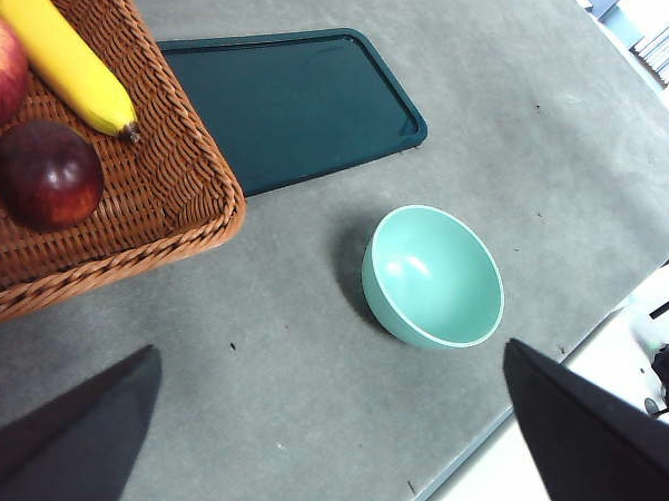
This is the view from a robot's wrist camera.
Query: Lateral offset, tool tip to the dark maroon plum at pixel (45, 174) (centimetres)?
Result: left by 16.1
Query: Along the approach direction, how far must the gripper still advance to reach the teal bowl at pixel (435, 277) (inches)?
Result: 11.8
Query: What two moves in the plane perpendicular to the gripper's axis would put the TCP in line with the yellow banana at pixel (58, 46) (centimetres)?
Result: left by 18.8 and up by 7.0
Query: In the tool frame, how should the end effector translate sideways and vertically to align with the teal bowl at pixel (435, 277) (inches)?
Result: right by 3.5 and down by 4.8
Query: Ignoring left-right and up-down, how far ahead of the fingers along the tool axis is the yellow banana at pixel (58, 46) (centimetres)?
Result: 26.1
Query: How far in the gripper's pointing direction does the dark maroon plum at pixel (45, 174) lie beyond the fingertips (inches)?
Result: 6.7
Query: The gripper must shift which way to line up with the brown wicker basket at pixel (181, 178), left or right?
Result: left
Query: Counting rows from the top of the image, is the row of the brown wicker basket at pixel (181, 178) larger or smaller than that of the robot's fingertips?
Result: smaller
